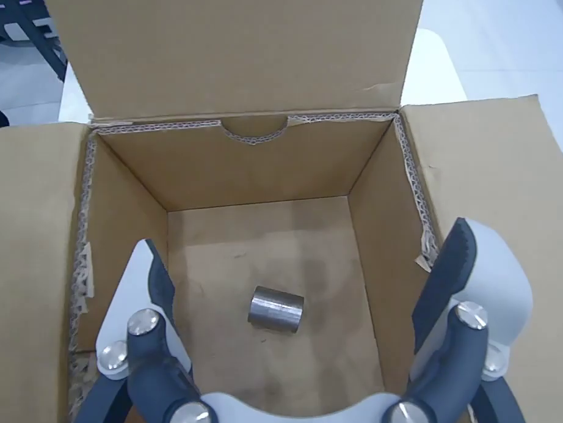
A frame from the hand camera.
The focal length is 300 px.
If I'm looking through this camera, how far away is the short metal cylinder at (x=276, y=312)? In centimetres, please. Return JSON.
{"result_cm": 28.7}
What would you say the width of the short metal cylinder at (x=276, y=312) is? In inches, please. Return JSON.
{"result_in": 2.0}
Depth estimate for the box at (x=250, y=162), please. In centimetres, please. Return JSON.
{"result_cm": 26.7}
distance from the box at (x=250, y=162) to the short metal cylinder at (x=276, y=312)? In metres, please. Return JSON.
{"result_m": 0.144}
